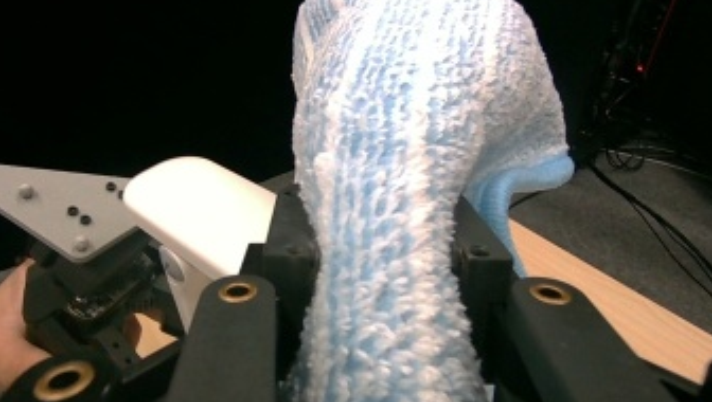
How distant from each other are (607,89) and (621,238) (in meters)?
0.682

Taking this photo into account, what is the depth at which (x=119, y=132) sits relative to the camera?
1063 mm

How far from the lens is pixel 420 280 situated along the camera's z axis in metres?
0.074

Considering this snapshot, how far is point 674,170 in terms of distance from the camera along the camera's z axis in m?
1.922

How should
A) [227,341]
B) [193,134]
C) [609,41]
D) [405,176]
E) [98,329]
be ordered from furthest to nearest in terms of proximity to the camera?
[609,41]
[193,134]
[98,329]
[405,176]
[227,341]

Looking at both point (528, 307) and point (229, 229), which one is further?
point (229, 229)

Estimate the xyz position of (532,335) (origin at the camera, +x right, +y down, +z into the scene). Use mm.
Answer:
(24, 18, 65)

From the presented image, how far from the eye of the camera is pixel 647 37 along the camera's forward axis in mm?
1893

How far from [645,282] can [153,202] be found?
1599 mm

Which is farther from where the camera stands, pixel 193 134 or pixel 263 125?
pixel 263 125

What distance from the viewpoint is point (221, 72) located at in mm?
1142

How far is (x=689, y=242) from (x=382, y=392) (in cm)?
186.2

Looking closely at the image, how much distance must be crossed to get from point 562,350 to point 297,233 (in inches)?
1.77

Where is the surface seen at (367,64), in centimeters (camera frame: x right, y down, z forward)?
(0.2, -2.7, 9.0)

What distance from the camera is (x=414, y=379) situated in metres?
0.066

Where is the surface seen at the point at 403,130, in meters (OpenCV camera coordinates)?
(0.009, -0.013, 0.085)

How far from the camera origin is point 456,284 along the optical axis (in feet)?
0.254

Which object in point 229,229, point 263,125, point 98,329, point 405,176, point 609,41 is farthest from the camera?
point 609,41

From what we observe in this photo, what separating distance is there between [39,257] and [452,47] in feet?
0.656

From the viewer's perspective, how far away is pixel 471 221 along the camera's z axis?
0.087 metres

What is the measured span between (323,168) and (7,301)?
22.1 cm

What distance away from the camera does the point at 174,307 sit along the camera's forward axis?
252 millimetres

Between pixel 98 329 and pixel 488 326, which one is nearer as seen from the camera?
pixel 488 326
